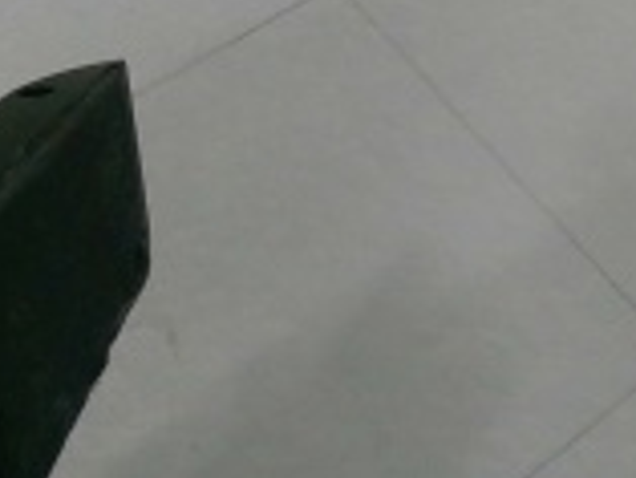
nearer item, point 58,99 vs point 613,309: point 58,99
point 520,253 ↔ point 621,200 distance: 2.0cm
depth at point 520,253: 14.2cm
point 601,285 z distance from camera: 13.9cm
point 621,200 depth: 14.4cm
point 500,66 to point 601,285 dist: 4.5cm
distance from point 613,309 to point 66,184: 8.8cm
